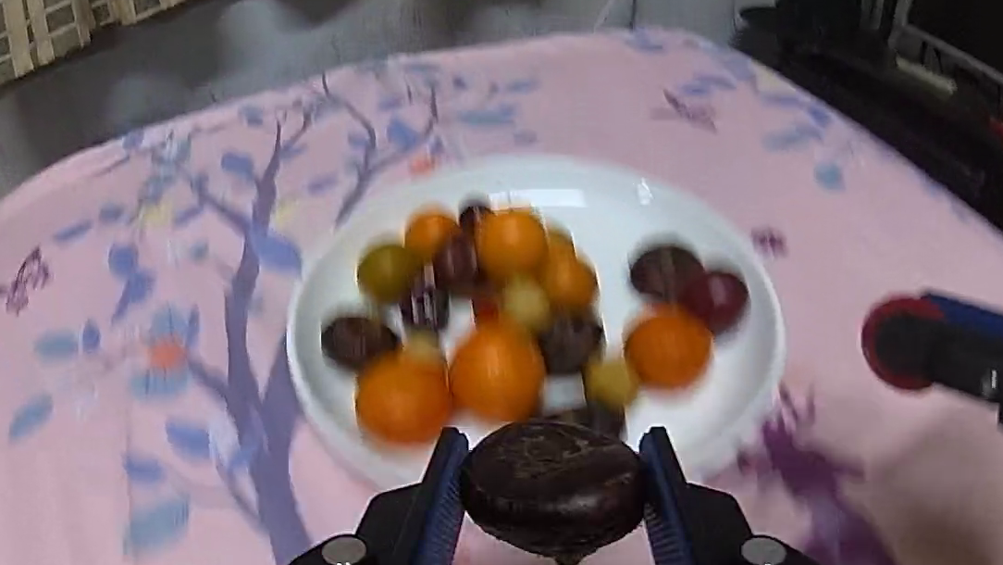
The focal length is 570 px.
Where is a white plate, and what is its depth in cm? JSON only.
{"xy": [612, 211], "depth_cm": 36.8}
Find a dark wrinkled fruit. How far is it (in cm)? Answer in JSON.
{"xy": [551, 487], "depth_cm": 9.9}
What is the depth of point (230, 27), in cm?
76.0
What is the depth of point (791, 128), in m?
0.488
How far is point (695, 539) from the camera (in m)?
0.084
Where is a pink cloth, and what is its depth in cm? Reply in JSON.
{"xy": [98, 424], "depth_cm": 23.7}
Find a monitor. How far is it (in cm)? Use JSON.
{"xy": [987, 15], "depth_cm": 94.1}
